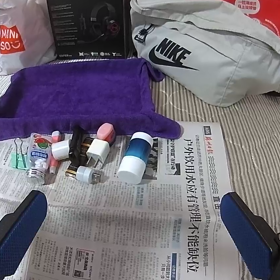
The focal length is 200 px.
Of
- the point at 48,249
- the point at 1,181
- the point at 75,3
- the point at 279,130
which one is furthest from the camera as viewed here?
the point at 75,3

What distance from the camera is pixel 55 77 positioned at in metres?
0.47

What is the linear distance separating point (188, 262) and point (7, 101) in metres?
0.46

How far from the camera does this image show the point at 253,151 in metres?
0.33

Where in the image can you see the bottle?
(134, 157)

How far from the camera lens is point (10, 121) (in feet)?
1.09

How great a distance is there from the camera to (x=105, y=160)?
0.32 meters

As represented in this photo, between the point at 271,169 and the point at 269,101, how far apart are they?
0.22 metres

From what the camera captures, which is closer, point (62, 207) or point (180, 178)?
point (62, 207)

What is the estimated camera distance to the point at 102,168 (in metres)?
0.31

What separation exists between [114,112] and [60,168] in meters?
0.15

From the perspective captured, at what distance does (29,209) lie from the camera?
3.39 inches

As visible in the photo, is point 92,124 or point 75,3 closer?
point 92,124

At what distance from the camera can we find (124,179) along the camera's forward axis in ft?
0.96

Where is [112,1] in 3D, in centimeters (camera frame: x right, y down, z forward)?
(-6.5, -34.0, 41.3)

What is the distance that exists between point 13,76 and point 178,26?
0.43m

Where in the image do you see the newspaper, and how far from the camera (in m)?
[116, 240], 0.235 m

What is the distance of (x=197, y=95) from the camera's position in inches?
16.81

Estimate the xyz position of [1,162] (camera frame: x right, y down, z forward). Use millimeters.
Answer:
(-257, 44, 313)
